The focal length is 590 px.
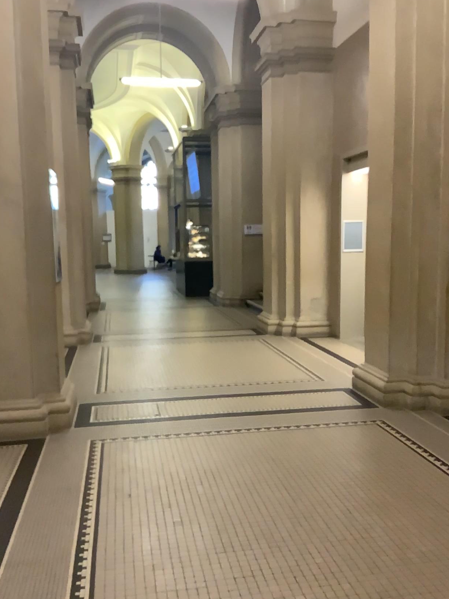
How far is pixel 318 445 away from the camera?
4.27 meters

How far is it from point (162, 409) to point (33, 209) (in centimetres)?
194

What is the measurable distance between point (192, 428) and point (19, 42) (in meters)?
3.21

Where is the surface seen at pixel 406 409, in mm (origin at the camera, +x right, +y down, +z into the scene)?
(1520, 922, 4927)

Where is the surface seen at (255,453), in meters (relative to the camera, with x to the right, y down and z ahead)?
(0.22, 1.08, 4.12)

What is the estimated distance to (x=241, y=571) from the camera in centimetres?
267

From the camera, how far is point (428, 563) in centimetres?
274

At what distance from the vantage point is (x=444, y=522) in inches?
123

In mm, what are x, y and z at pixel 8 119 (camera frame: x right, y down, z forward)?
(-1597, -1334, 4345)

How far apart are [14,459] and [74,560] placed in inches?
59.9

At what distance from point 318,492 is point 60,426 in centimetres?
221

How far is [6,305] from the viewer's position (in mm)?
4504

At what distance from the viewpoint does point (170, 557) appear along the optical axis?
9.14 ft

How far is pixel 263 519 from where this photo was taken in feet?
10.4

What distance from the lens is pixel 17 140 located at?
4.38m

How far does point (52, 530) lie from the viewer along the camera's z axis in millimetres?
3051

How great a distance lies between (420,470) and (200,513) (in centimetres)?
150

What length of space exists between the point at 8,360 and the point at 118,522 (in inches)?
76.2
